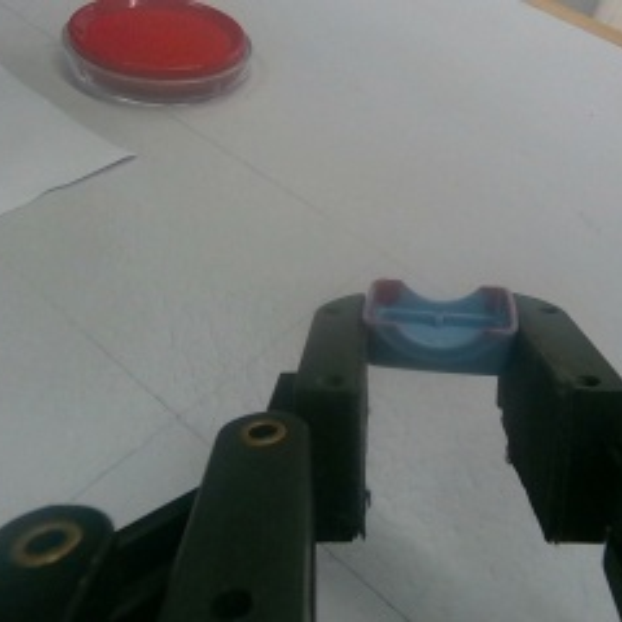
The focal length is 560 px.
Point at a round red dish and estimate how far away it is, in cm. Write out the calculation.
Position in the image: (159, 50)
Edges: (68, 51), (247, 51)
Size in pixels = 247 - 68 = 179 px
True size ≈ 7.3 cm
Distance = focal length × true size / size in pixels = 560 × 7.3 / 179 = 22.8 cm
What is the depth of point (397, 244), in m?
0.207
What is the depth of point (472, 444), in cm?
15.7
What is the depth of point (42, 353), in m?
0.151
